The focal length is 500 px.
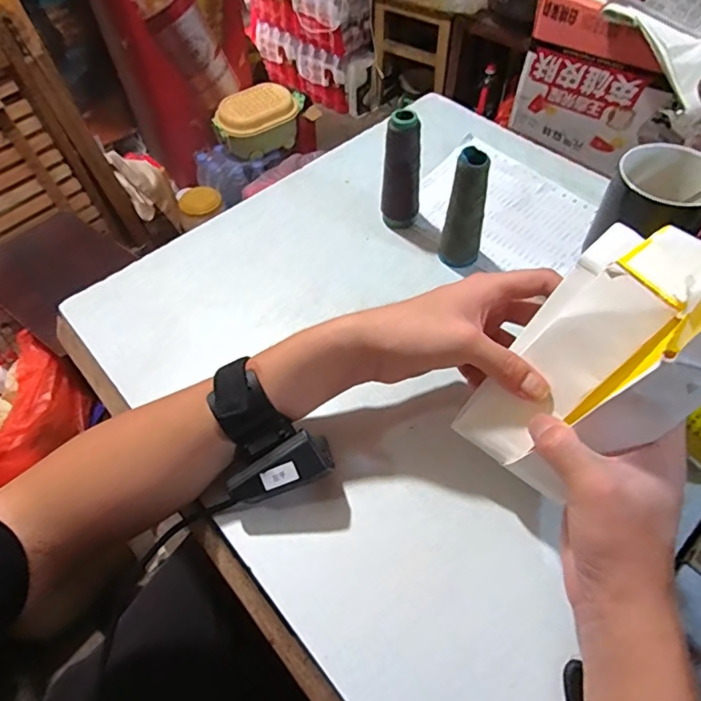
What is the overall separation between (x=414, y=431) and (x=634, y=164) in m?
0.303

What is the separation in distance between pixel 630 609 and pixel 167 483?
0.881 ft

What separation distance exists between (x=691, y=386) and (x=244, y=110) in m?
1.448

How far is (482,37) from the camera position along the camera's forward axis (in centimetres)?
170.6

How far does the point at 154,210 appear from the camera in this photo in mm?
1291

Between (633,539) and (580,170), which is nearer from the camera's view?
(633,539)

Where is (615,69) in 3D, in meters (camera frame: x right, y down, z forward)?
(0.403, -0.429, 0.769)

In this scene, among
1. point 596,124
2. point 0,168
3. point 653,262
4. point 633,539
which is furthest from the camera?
point 0,168

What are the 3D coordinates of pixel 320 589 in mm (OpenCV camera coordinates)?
(-20, 154, 324)

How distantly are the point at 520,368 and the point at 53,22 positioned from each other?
1.710m

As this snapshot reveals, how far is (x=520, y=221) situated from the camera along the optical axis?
1.701ft

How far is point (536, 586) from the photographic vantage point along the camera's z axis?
31.8cm

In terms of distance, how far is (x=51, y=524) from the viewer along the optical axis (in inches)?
12.43

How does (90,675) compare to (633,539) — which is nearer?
(633,539)

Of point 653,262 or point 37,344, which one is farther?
point 37,344

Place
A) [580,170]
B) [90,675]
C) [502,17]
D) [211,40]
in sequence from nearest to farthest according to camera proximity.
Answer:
[90,675] → [580,170] → [211,40] → [502,17]

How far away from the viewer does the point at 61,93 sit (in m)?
1.141

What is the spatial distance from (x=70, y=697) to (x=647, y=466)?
532 millimetres

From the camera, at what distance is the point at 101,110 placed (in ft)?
5.148

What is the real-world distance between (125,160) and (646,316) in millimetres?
1376

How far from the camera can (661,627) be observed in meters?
0.234

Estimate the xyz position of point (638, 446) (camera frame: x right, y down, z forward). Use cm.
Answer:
(15.5, 5.2, 27.1)

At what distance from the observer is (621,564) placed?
9.64 inches
